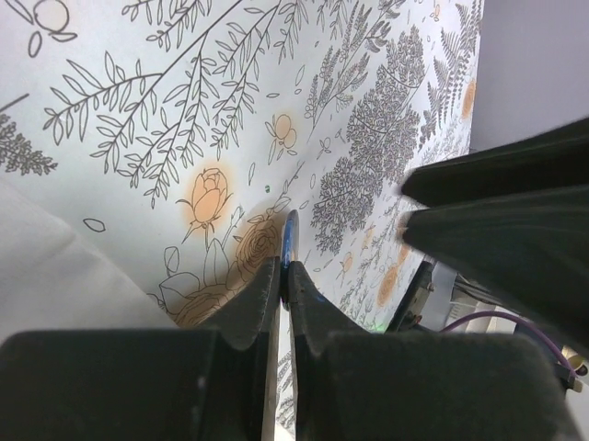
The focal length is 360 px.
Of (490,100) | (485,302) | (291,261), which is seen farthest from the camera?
(485,302)

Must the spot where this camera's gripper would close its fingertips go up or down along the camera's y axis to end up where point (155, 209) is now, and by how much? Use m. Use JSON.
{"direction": "up", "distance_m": 0.022}

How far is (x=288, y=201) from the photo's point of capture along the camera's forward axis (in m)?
0.16

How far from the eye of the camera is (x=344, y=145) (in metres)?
0.19

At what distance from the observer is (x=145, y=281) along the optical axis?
11.3 centimetres

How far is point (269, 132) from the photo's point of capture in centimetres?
14.0

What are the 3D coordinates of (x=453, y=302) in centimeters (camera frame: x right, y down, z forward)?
(32.5, 15.4, 70.2)

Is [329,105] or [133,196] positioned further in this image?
[329,105]

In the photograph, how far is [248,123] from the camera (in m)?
0.13

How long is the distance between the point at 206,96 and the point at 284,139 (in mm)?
44

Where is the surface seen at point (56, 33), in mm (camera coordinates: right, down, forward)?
(-50, -41, 76)

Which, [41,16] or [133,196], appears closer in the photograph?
[41,16]

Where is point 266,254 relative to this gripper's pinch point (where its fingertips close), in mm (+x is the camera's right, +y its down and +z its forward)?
(-8, -5, 12)

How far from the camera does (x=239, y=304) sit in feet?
0.31

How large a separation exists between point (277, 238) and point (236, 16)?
0.09 m

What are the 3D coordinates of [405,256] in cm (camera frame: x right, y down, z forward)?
(11.4, 3.2, 34.7)

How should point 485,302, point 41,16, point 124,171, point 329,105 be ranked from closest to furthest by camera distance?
point 41,16, point 124,171, point 329,105, point 485,302

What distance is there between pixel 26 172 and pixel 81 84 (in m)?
0.02

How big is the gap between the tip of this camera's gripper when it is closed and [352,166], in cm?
8.5

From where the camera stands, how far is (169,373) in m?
0.03

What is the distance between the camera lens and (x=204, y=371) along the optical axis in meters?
0.04

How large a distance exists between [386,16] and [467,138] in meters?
0.28

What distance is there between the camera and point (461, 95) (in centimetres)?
34.8

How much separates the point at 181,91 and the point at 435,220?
86 millimetres

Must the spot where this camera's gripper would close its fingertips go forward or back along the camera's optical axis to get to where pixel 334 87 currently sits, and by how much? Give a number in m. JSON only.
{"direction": "forward", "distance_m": 0.019}

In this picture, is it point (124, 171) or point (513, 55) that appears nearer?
point (124, 171)

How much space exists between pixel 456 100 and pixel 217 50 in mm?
297
